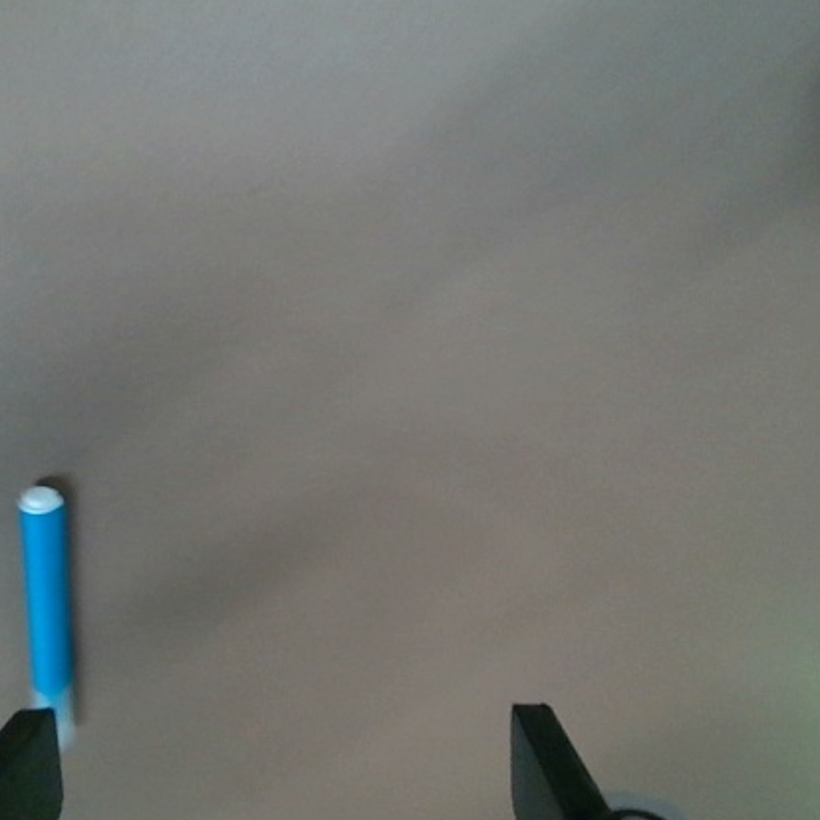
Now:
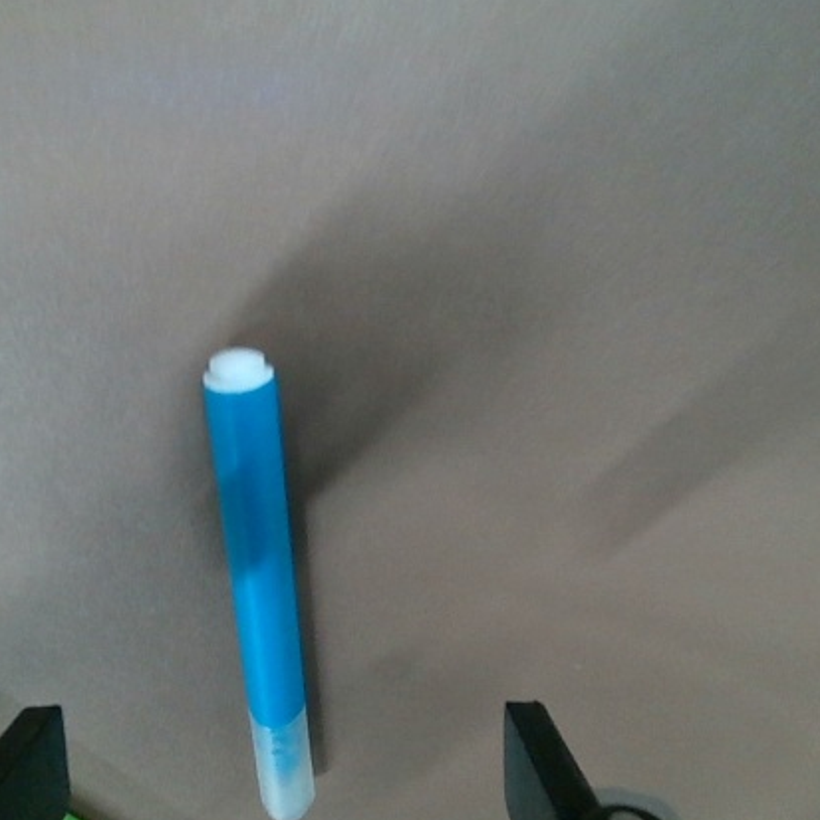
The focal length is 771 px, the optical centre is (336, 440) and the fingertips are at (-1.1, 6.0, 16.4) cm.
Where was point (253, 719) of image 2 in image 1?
[34, 689]
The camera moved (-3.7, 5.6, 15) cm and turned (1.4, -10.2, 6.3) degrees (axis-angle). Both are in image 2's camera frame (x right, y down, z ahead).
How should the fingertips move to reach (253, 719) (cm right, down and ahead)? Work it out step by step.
Same point in image 1: (34, 689)
Lens distortion: too large to triangulate
Depth by eye: about 20.5 cm
Right of the camera = (x - centre x) * depth / focal length = (253 - 336) * 20.5 / 771 = -2.2 cm
Down from the camera = (y - centre y) * depth / focal length = (719 - 440) * 20.5 / 771 = 7.4 cm
Offset = (right, down, depth) - fingertips = (-2.2, 7.4, 20.5) - (-1.1, 6.0, 16.4) = (-1.1, 1.4, 4.1) cm
Would closing now pinch that exact spot? no
